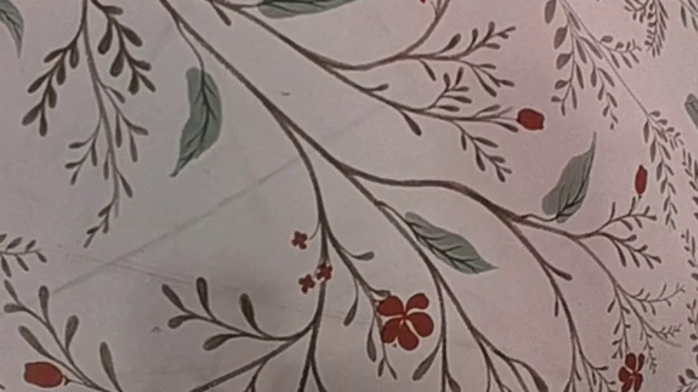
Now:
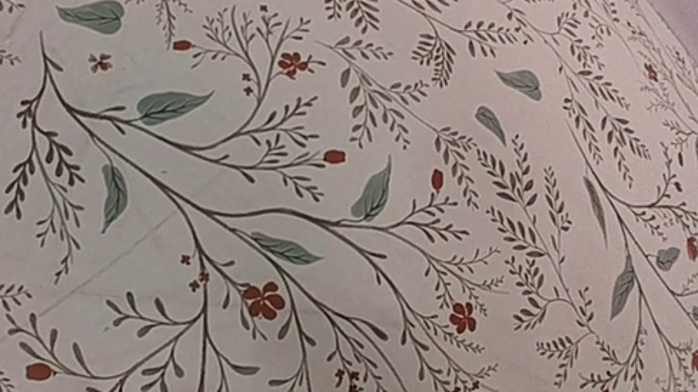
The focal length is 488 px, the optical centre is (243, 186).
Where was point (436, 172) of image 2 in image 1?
[641, 170]
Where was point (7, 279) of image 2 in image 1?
[13, 228]
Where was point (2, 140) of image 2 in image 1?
[35, 13]
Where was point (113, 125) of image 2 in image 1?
[213, 8]
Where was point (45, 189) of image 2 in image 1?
[90, 93]
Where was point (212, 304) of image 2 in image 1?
[329, 315]
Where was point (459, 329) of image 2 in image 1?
[624, 388]
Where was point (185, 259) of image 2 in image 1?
[299, 239]
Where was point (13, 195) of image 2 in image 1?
[40, 97]
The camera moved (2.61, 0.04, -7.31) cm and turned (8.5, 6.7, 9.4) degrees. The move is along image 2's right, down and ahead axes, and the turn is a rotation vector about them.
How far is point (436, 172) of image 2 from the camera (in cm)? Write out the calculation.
Match in image 1: (641, 170)
Lens distortion: too large to triangulate
Depth ≈ 21.3 cm
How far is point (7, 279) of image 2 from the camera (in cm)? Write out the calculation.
Match in image 1: (13, 228)
Lens distortion: too large to triangulate
Depth ≈ 17.8 cm
